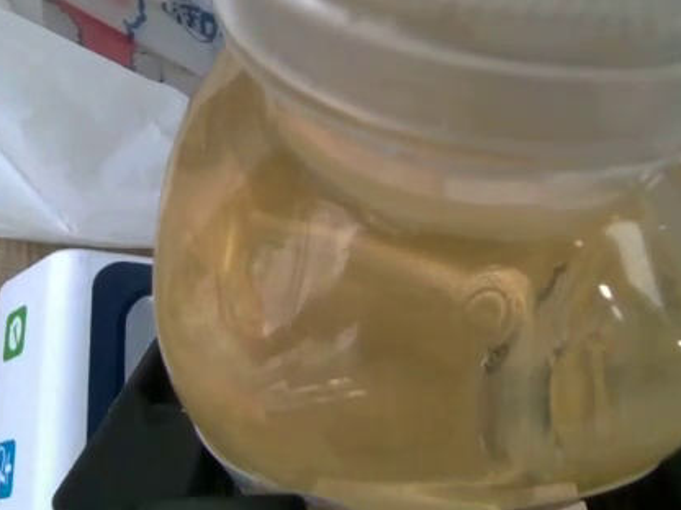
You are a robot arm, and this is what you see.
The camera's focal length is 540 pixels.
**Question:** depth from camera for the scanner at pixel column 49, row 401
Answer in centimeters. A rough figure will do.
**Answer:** approximately 17 centimetres

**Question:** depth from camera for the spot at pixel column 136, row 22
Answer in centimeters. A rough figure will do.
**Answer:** approximately 31 centimetres

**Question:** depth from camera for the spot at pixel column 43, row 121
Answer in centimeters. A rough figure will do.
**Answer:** approximately 17 centimetres

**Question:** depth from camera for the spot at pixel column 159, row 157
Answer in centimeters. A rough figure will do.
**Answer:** approximately 20 centimetres

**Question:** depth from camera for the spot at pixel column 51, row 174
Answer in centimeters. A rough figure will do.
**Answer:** approximately 17 centimetres

